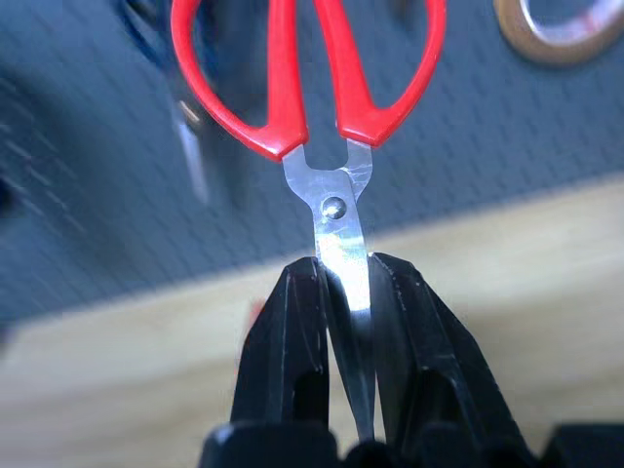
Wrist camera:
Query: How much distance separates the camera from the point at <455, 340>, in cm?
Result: About 7.1 cm.
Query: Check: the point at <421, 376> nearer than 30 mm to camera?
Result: No
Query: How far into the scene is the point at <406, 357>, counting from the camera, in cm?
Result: Around 6.9 cm.
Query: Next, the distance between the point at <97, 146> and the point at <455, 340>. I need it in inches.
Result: 12.5 in or so.
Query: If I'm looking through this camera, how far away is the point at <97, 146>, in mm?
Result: That's 304 mm.
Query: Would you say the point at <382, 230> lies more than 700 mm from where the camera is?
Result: No
